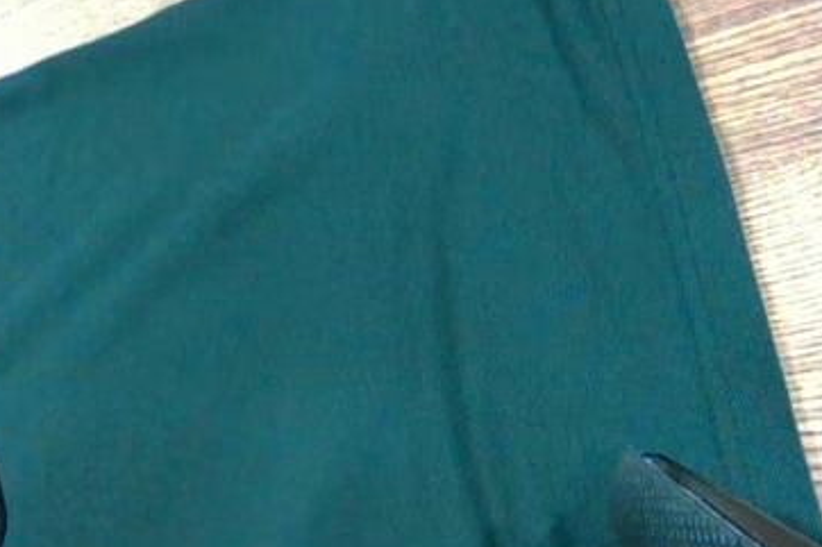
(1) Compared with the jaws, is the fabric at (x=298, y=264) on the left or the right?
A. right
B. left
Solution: B
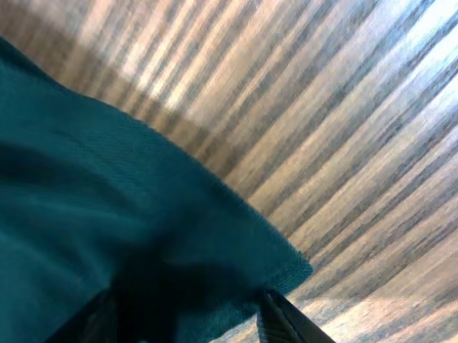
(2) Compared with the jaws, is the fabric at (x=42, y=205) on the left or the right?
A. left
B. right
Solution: A
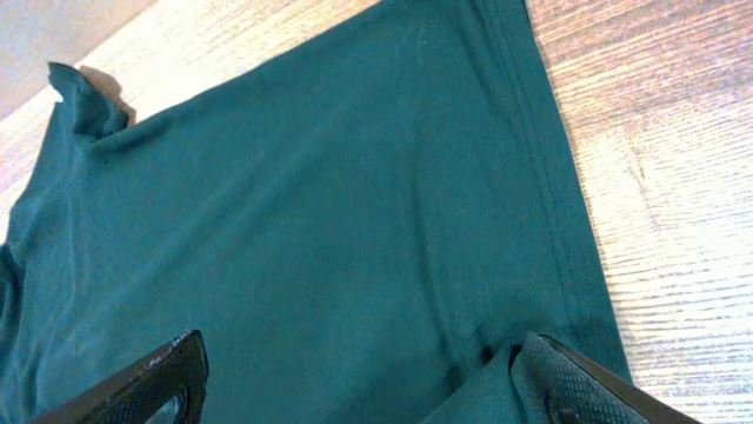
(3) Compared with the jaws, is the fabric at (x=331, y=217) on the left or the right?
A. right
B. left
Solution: B
